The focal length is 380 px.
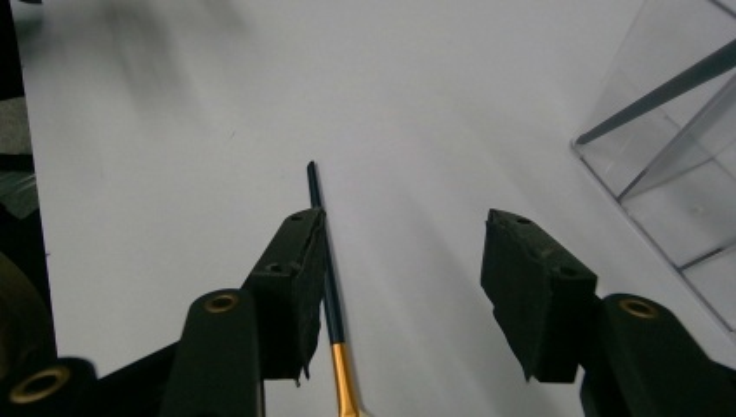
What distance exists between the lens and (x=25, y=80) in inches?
12.79

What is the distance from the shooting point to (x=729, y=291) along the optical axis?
0.545 ft

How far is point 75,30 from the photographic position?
1.136 ft

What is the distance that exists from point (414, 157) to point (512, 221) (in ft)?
0.462

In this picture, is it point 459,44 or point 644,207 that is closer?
point 644,207

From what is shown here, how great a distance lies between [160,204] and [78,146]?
9.9cm

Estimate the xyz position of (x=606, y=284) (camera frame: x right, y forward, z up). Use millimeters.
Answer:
(114, 179, -36)

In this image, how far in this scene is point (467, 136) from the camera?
0.228 m

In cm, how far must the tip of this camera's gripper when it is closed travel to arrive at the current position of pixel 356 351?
9.7

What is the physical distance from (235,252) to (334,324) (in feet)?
0.251

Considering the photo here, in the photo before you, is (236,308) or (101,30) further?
(101,30)

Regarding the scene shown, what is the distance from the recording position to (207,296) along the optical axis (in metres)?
0.070

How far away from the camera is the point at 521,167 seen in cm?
21.2

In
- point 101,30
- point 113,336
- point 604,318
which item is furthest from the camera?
point 101,30

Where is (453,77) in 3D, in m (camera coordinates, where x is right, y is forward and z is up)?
(0.057, 0.250, 0.087)

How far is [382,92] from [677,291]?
19.4cm

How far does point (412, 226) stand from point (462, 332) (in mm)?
61

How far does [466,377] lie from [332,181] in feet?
0.423

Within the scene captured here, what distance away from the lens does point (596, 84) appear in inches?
8.98

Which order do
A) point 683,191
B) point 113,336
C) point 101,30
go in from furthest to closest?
point 101,30, point 113,336, point 683,191

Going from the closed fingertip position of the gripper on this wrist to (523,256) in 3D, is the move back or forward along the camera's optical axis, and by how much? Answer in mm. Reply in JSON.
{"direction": "back", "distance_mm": 34}

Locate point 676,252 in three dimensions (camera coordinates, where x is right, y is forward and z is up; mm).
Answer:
(145, 176, -21)

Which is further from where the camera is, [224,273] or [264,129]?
[264,129]

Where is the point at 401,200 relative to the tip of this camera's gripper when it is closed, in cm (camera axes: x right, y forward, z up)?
(1.1, 10.4, 1.1)

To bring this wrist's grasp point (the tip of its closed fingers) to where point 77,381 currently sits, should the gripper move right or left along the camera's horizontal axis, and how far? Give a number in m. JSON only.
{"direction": "left", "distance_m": 0.051}

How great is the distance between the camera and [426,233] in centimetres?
20.5

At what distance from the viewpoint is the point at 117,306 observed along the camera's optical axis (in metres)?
0.219
